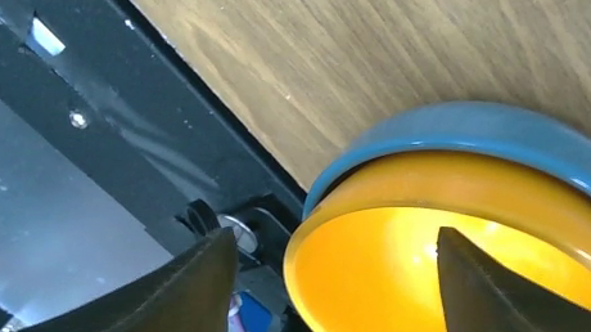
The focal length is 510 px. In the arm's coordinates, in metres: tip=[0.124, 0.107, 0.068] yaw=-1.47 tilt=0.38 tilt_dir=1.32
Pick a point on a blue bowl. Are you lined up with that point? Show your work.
Blue bowl: pixel (545, 134)
Going straight down, the gripper lands at: (394, 124)
Offset right in the image ≈ 0.049 m
Offset up in the image ≈ 0.032 m
Image right, in the arm's axes = (cos(yaw), sin(yaw)) = (cos(-1.47), sin(-1.47)) = (0.101, -0.995)
Image up, in the arm's axes = (-sin(yaw), cos(yaw)) = (0.995, 0.101)
Move = offset right × image right + offset up × image up = 0.049 × (0.101, -0.995) + 0.032 × (0.995, 0.101) = (0.037, -0.046) m
Target = tip + move = (0.124, 0.107) + (0.037, -0.046) = (0.161, 0.061) m
Distance to move = √(0.037² + (-0.046)²) = 0.059 m
Lined up (within 0.02 m)? 0.059 ≥ 0.02, so no
